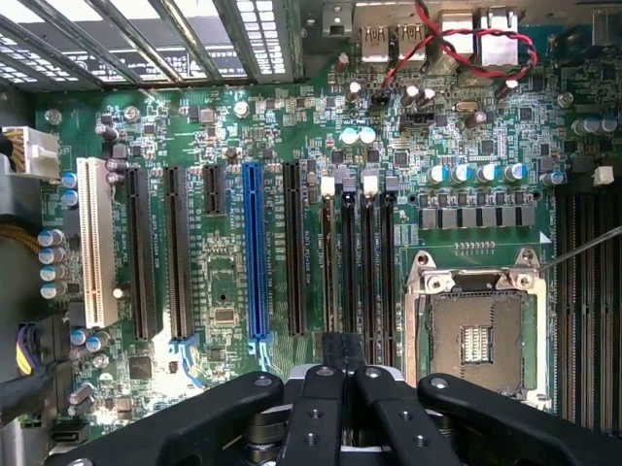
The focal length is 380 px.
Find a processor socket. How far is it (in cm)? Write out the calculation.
Pixel: (477, 335)
Edges: (403, 332), (547, 328)
Span in pixels = sqrt((547 - 403)^2 + (332 - 328)^2) = 144 px
Physical span ≈ 7.9 cm
Depth = focal length * physical span / span in pixels = 380 * 7.9 / 144 = 20.8 cm
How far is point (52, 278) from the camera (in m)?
0.198
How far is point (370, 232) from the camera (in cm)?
20.3
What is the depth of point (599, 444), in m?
0.077
